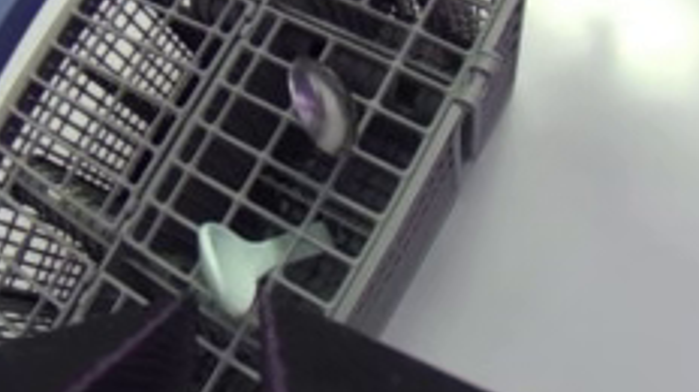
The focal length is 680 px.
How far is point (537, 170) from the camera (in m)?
0.297
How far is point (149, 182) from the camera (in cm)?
21.5
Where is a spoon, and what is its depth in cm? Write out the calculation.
Location: (317, 98)
Endpoints: (297, 61), (342, 150)
Apparent size = sqrt((342 - 297)^2 + (150 - 61)^2) = 100 px
Actual size: about 2.6 cm
Depth = focal length * actual size / apparent size = 680 * 2.6 / 100 = 17.7 cm
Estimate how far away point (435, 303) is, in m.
0.292
